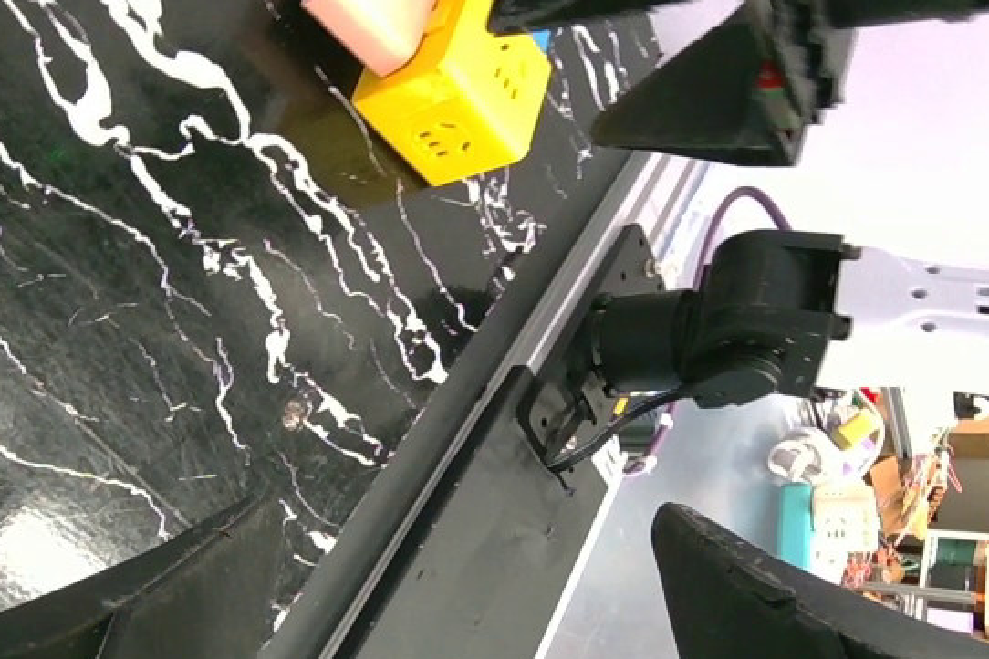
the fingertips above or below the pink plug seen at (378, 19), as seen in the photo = below
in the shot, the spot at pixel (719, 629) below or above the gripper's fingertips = below
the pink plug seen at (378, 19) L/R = left
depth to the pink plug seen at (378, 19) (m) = 0.280
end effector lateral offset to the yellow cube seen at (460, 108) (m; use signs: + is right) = -0.006
